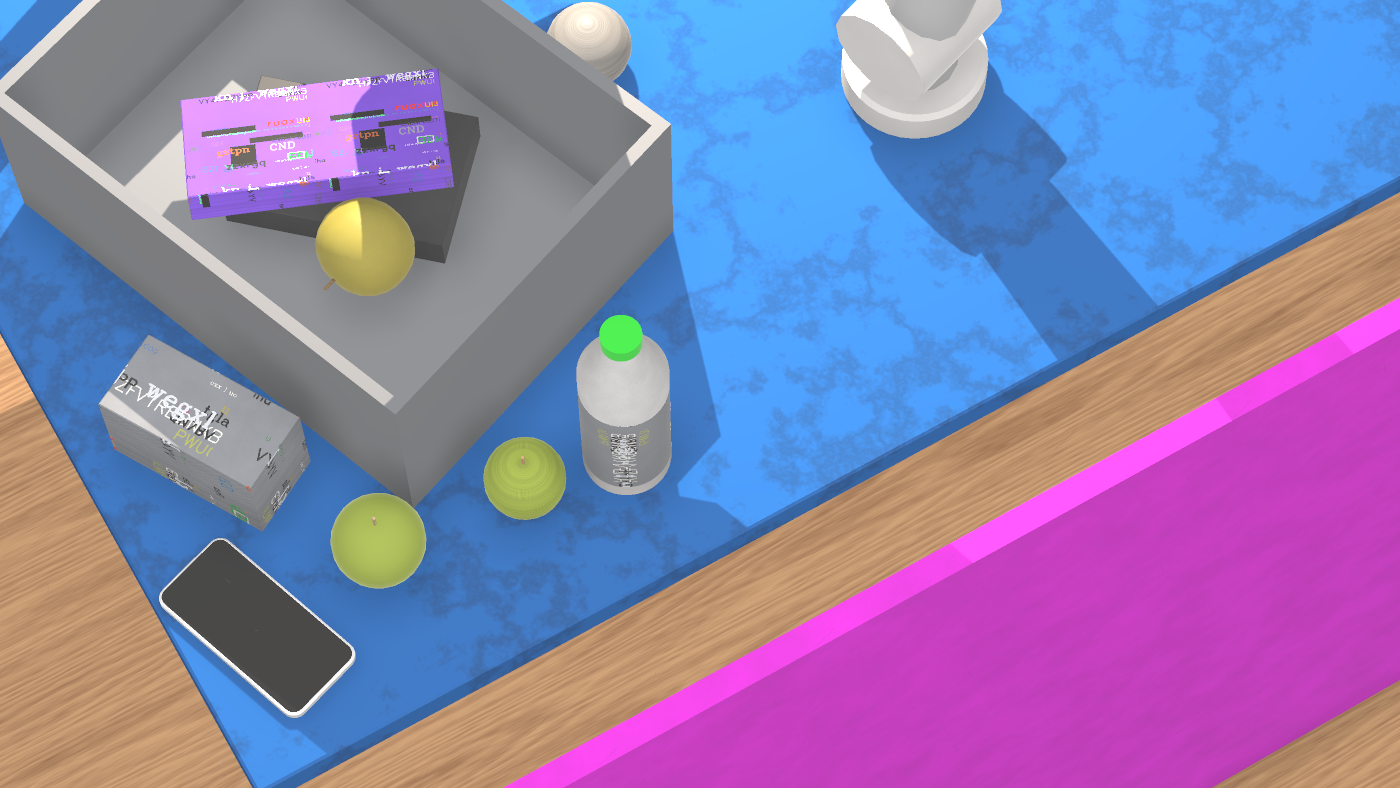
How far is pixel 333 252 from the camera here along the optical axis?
275.4cm

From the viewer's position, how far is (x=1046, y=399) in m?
3.647

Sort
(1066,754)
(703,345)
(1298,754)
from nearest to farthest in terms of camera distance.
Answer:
(703,345)
(1066,754)
(1298,754)

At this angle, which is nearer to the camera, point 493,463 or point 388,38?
point 493,463

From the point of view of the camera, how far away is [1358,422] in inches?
107.68

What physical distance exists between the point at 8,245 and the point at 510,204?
385mm

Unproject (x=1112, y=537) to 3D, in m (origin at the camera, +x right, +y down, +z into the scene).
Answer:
(0.293, 0.102, 2.647)

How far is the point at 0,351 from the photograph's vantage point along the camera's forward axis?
12.048 ft

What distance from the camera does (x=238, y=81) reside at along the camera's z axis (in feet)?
9.543

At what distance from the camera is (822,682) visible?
2.569 metres

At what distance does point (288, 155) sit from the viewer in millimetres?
2775

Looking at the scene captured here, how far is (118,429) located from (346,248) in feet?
0.699

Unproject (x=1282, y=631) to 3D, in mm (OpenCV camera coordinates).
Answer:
(489, 199, 3132)

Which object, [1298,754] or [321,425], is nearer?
[321,425]

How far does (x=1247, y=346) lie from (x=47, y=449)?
1.179 meters

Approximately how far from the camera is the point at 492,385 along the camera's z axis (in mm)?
2736

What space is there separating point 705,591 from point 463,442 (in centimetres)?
83.7
